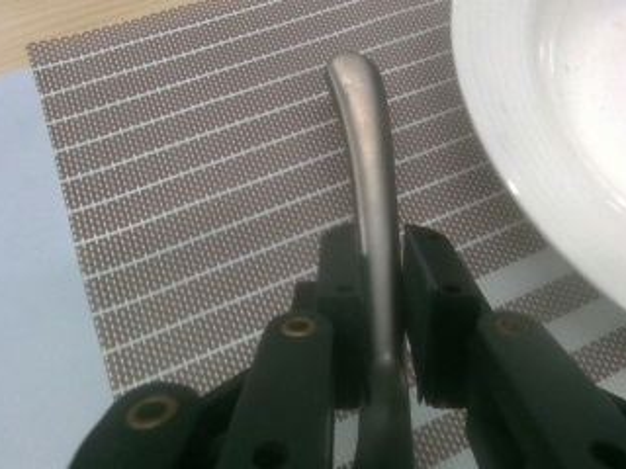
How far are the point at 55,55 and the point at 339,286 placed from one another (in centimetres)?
16.1

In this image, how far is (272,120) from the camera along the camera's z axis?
0.160m

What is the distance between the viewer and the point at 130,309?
0.141m

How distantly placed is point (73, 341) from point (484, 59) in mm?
156

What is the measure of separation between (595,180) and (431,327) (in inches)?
4.21

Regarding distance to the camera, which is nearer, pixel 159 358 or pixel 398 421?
pixel 398 421

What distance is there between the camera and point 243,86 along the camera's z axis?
0.540 ft

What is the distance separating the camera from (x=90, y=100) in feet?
0.541

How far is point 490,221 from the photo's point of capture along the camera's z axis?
146 millimetres

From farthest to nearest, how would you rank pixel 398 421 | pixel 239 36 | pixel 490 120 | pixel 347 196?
1. pixel 239 36
2. pixel 347 196
3. pixel 490 120
4. pixel 398 421

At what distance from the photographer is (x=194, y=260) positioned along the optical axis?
145 millimetres

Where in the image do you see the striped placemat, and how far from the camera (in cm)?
(220, 167), 15.5 cm

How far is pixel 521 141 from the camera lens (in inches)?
4.74

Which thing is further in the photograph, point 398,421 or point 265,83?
point 265,83

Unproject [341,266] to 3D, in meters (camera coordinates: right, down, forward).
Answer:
(0.006, 0.006, 0.084)

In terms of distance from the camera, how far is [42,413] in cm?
13.1

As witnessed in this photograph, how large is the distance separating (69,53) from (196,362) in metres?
0.131

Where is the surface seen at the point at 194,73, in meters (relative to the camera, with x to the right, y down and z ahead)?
(-0.045, -0.062, 0.167)
